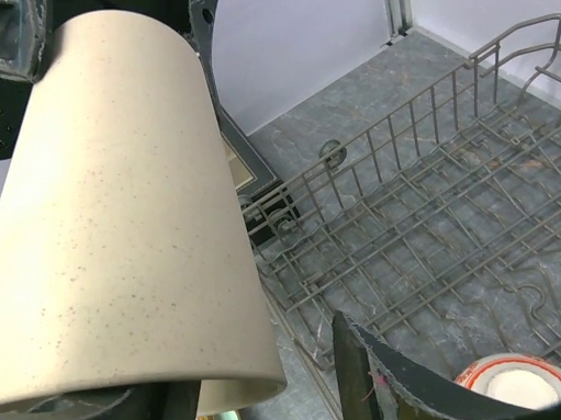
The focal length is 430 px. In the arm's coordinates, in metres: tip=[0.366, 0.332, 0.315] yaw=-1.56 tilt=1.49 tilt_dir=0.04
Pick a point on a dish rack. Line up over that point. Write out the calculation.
Dish rack: pixel (463, 227)
Where the gripper would land: (269, 324)
Offset right in the picture ≈ 0.128 m
Offset up in the picture ≈ 0.236 m
Picture right, in the arm's axes = (cos(yaw), sin(yaw)) = (cos(-1.56), sin(-1.56)) = (0.011, -1.000)
Picture up, in the arm's axes = (-sin(yaw), cos(yaw)) = (1.000, 0.011)
Move = offset right × picture right + offset up × picture up = 0.128 × (0.011, -1.000) + 0.236 × (1.000, 0.011) = (0.237, -0.125) m
New position = tip + move = (0.366, 0.332) + (0.237, -0.125) = (0.603, 0.207) m
Length of the move = √(0.237² + (-0.125)²) = 0.268 m
Lined up to begin with (within 0.02 m)? 0.268 ≥ 0.02, so no
